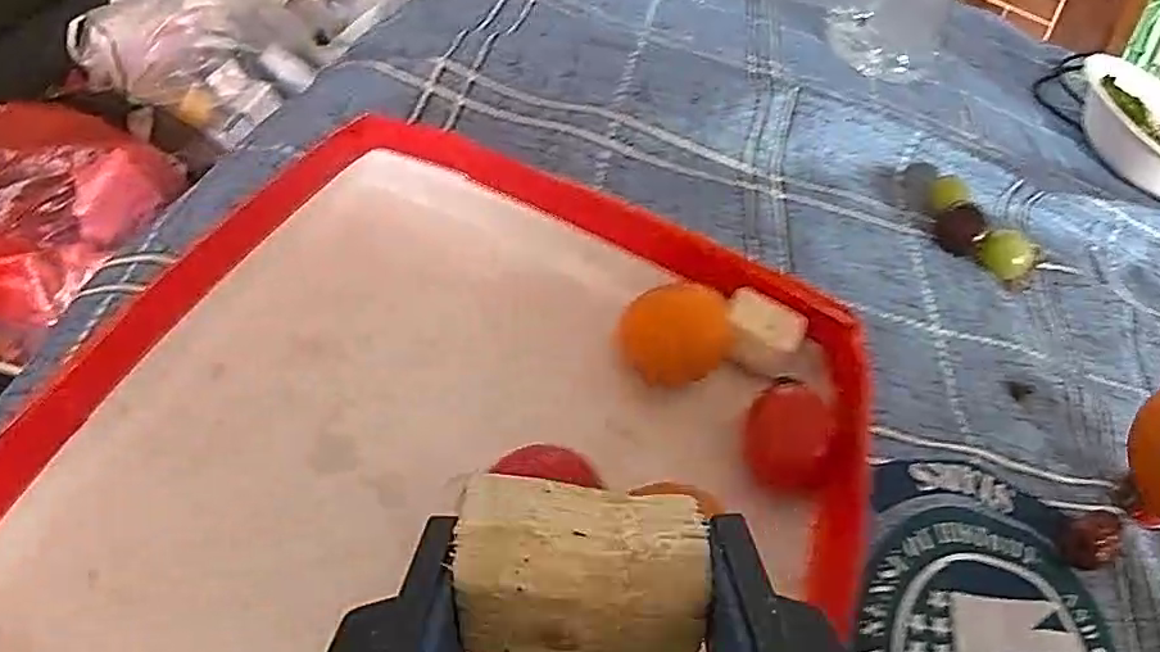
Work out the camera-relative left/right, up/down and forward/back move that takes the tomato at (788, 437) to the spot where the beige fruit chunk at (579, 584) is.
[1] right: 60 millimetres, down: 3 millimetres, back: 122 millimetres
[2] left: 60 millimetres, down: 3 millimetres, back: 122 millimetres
[2] left: 60 millimetres, down: 3 millimetres, back: 122 millimetres
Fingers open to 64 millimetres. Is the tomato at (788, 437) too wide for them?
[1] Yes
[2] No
[2] No
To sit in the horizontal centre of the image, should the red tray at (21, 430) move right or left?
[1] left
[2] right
[2] right
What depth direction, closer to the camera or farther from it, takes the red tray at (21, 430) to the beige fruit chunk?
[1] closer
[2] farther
[1] closer
